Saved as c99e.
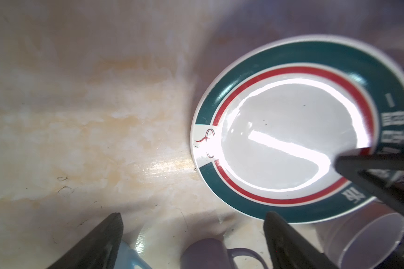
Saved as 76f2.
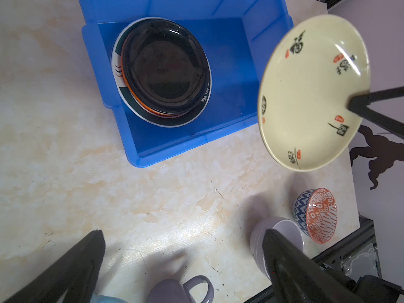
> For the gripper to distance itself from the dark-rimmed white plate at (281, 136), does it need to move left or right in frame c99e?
left
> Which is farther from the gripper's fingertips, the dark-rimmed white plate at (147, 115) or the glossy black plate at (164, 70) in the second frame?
the glossy black plate
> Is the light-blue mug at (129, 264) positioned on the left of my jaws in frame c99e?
yes
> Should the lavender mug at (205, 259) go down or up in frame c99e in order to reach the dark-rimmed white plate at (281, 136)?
up
